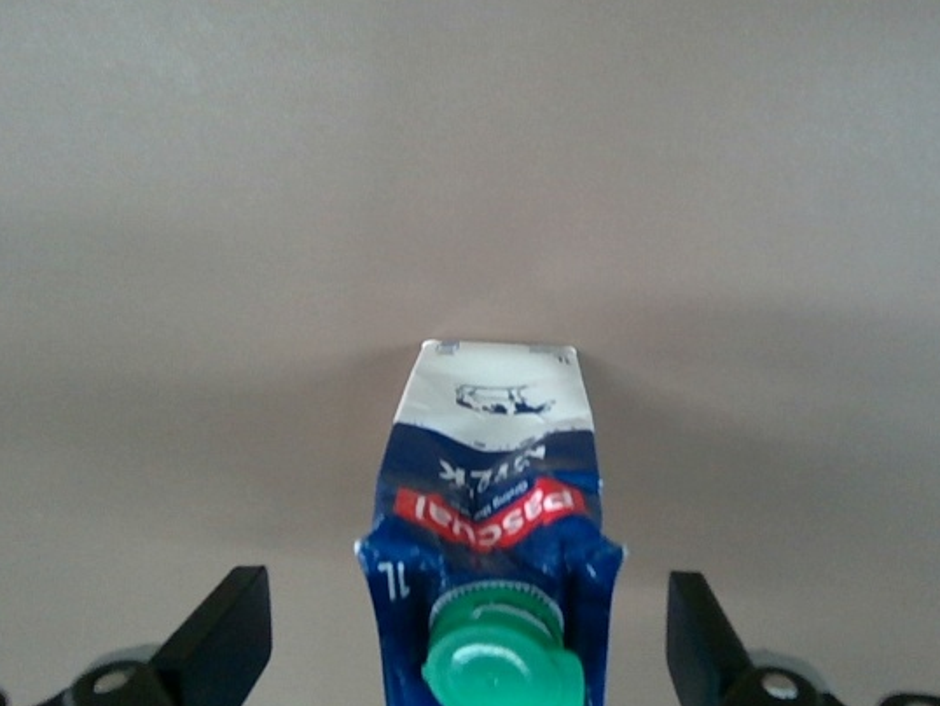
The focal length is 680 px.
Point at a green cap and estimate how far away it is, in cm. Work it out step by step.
Pixel: (502, 671)
Endpoints: (423, 672), (561, 644)
Size in the image = sqrt((561 - 423)^2 + (672 - 644)^2) = 141 px
True size: about 3.1 cm
Depth = focal length * true size / size in the image = 680 * 3.1 / 141 = 15.0 cm
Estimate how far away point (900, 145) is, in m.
0.31
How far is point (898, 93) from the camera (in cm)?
30.5
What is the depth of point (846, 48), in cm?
30.0
